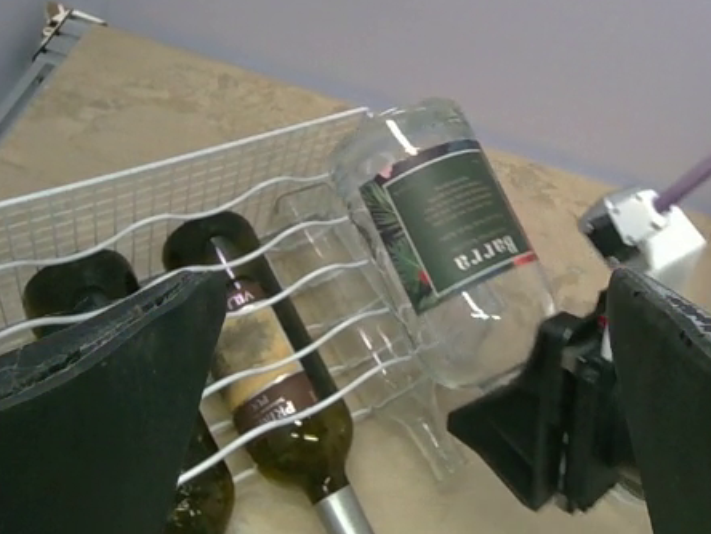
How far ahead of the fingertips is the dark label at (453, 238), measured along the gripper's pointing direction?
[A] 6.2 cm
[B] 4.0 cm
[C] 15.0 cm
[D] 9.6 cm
[C] 15.0 cm
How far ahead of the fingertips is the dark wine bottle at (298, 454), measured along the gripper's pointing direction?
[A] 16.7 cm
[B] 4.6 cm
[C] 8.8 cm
[C] 8.8 cm
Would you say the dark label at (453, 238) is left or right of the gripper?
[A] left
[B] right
[B] right
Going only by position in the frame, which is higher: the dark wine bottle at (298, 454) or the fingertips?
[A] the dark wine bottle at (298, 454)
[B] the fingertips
[B] the fingertips
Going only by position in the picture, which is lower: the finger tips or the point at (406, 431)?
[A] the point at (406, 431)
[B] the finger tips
[A] the point at (406, 431)
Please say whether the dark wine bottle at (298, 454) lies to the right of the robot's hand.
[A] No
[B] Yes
[A] No
